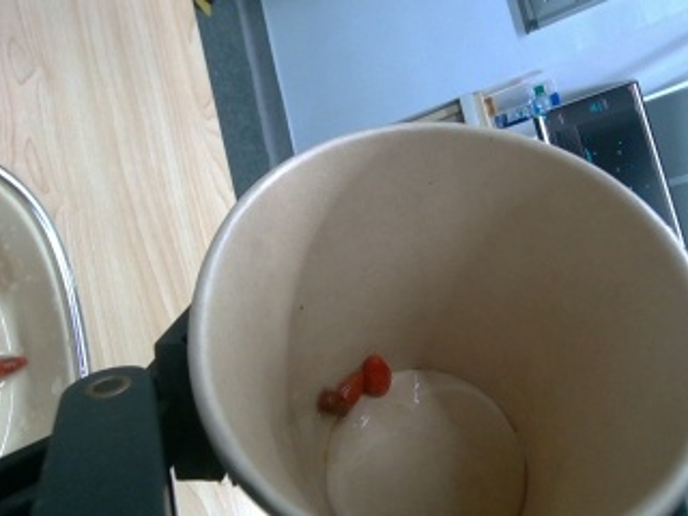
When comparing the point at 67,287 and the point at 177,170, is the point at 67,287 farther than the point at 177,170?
No

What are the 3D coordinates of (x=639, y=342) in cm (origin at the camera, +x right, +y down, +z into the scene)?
(5.1, 1.5, 7.6)

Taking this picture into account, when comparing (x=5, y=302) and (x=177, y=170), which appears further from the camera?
(x=177, y=170)

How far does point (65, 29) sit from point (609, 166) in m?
1.75

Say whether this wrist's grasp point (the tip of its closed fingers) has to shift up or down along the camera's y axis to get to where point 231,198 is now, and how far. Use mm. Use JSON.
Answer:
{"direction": "up", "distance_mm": 66}

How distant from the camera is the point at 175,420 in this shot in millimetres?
74

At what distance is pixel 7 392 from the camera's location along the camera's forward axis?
177mm

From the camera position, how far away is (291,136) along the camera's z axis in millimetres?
1699

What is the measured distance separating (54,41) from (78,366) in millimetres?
286

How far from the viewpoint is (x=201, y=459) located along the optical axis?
0.248ft

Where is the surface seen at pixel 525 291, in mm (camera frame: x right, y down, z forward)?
(42, 8, 106)

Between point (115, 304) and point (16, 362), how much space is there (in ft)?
0.55

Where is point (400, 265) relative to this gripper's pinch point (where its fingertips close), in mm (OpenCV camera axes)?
(-4, -5, 5)

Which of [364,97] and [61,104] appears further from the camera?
[364,97]

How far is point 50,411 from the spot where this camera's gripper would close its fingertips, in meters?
0.15

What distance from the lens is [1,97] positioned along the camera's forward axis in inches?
12.21

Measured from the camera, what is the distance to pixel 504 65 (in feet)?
4.43

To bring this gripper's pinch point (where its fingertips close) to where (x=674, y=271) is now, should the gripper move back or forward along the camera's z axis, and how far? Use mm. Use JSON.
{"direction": "back", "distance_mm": 40}

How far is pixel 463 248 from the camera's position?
0.365ft

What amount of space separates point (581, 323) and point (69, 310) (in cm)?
17.2

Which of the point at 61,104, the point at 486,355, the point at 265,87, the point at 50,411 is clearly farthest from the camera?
the point at 265,87

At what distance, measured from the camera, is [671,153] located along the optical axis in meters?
1.85

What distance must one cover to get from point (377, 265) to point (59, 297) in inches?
5.13

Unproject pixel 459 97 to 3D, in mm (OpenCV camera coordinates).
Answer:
(357, -496, 1418)

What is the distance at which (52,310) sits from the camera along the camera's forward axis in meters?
0.18

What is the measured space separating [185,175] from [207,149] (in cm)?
4.8

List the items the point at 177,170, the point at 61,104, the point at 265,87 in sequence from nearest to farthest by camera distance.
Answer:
the point at 61,104
the point at 177,170
the point at 265,87
